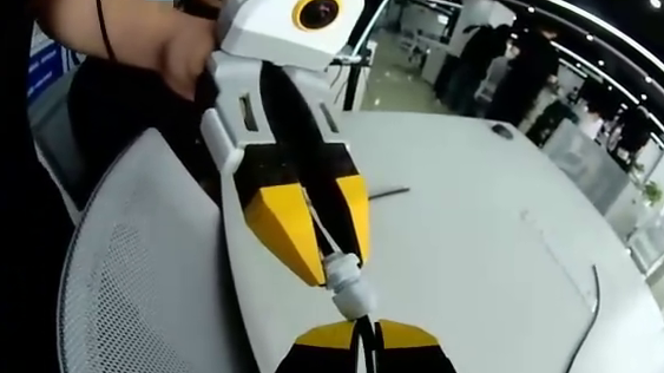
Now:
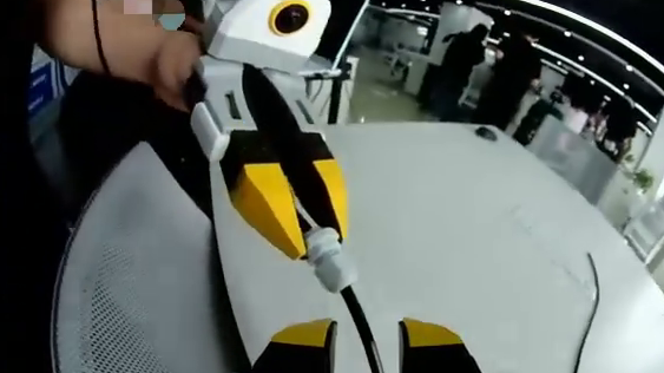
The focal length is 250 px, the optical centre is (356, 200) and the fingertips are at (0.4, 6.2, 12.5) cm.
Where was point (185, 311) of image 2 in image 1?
[191, 303]
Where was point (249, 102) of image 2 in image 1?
[267, 107]
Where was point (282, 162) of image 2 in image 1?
[302, 179]
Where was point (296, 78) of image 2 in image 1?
[321, 78]
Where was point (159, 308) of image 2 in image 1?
[166, 302]
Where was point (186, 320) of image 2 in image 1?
[192, 313]
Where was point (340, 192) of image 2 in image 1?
[362, 213]
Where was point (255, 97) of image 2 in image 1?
[274, 101]
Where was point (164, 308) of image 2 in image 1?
[170, 302]
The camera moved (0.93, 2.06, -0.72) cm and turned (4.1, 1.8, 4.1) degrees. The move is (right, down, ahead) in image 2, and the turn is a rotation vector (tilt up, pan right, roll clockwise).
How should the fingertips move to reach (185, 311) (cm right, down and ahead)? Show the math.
In image 1: (191, 303)
Lens distortion: noticeable, but triangulation still works here
Corrected for the turn = (191, 303) rotated by (-4.1, -1.8, -4.1) degrees = (182, 340)
Parallax in y = 340 − 311 = 29 px
Pixels from centre = 340 − 200 = 140 px
Depth = (focal length × move down − pixels from centre × move ahead) ÷ parallax = (250 × 2.06 − 140 × (-0.72)) ÷ 29 = (515 − (-100.8)) ÷ 29 = 615.8 ÷ 29 = 21.2 cm
Right of the camera ≈ -19.2 cm
Down from the camera ≈ 12.4 cm
From the fingertips = (right, down, depth) − fingertips = (-19.2, 12.4, 21.2) − (0.4, 6.2, 12.5) = (-19.6, 6.2, 8.7) cm
Between the fingers? no
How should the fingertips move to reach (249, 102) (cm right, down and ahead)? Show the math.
In image 1: (267, 107)
Lens distortion: too large to triangulate
Depth ≈ 13.8 cm
Right of the camera ≈ -6.7 cm
Down from the camera ≈ -6.2 cm
From the fingertips = (right, down, depth) − fingertips = (-6.7, -6.2, 13.8) − (0.4, 6.2, 12.5) = (-7.1, -12.4, 1.3) cm
Between the fingers? no
